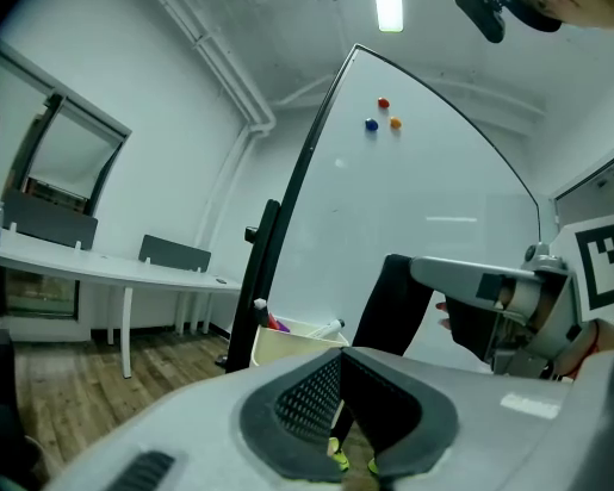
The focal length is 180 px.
The spot at pixel 416,134 or the spot at pixel 355,309: which one is nearer the camera? Return JSON. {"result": "spot at pixel 355,309"}
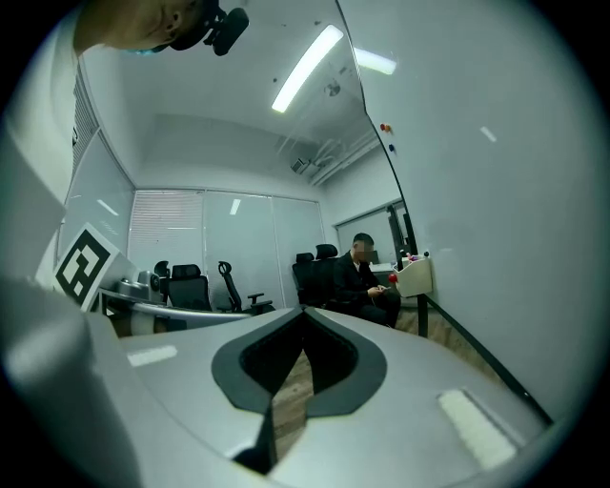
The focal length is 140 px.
The spot at pixel 364,250 or the spot at pixel 419,193: which one is nearer the camera? Return JSON. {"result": "spot at pixel 419,193"}
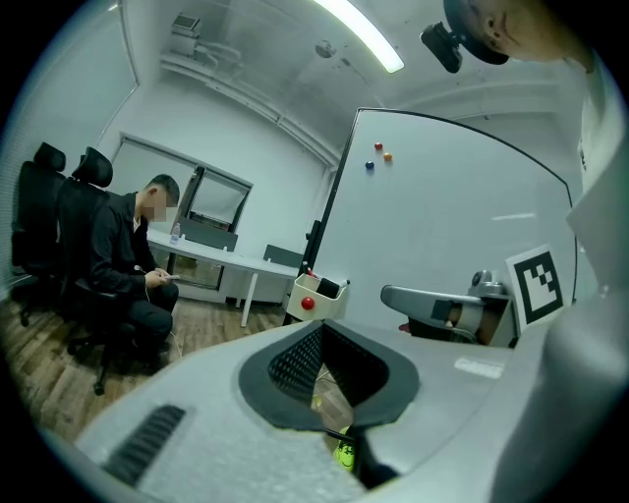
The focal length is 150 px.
The spot at pixel 190,297 or the spot at pixel 453,221: which one is nearer the camera? Return JSON. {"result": "spot at pixel 453,221"}
